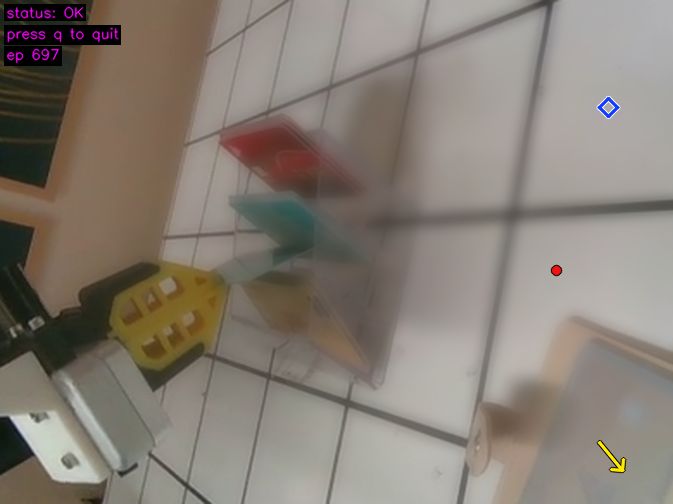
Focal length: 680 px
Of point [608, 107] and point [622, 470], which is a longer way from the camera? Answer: point [608, 107]
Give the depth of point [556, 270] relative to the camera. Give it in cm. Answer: It's 26.2 cm away.
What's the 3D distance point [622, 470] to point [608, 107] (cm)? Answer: approx 13.7 cm
